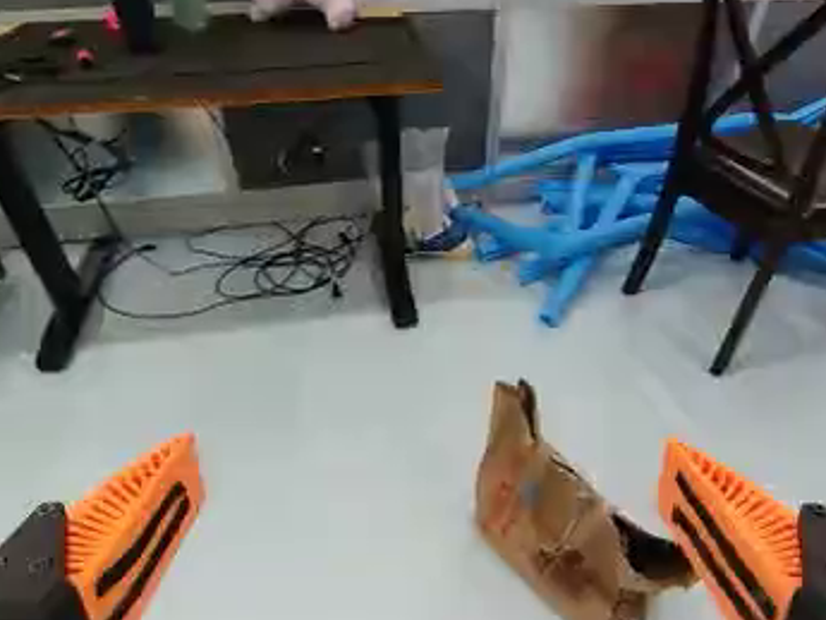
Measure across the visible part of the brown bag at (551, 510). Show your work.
Physical span ≈ 36.6 cm
Edges: (489, 442), (646, 614)
Span in pixels = sqrt((646 - 489)^2 + (614 - 442)^2) = 233 px
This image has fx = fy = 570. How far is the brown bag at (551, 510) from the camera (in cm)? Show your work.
Distance = focal length * physical span / span in pixels = 570 * 36.6 / 233 = 89.5 cm
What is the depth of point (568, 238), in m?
1.593
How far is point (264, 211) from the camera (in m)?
1.936
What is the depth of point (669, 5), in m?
1.764
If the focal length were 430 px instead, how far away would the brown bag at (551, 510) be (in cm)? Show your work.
Distance = focal length * physical span / span in pixels = 430 * 36.6 / 233 = 67.5 cm
